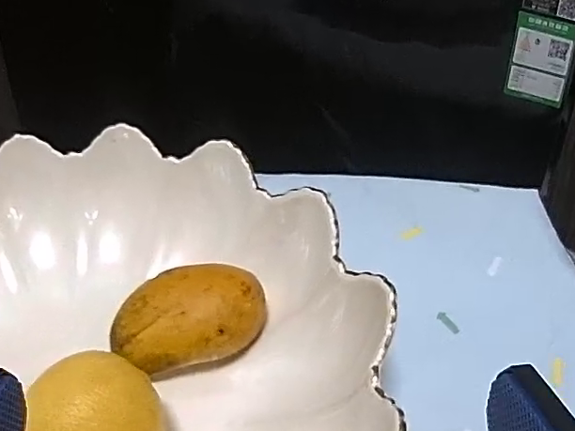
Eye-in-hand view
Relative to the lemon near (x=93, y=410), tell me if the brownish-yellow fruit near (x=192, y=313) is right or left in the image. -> right
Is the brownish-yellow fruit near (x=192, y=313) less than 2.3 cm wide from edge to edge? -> No
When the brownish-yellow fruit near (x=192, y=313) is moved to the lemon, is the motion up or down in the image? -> down
